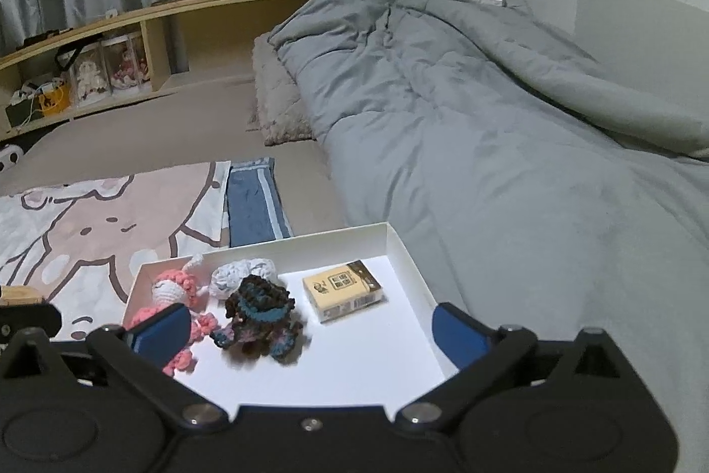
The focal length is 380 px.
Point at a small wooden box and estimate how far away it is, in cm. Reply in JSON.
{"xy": [22, 294], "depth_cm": 39.9}
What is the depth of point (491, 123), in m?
0.47
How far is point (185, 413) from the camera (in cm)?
5.4
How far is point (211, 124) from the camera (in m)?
0.93
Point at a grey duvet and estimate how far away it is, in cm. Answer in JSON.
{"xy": [483, 115], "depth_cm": 48.9}
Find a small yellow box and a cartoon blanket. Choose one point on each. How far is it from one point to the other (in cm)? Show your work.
Small yellow box: at (341, 290), depth ≈ 39.5 cm
Cartoon blanket: at (70, 227), depth ≈ 57.4 cm
Offset in the image plane ≈ 47.3 cm
Depth offset = 57.4 − 39.5 = 17.9 cm
Total distance = √(offset in the image plane² + depth offset²) = √(47.3² + 17.9²) = 50.6 cm
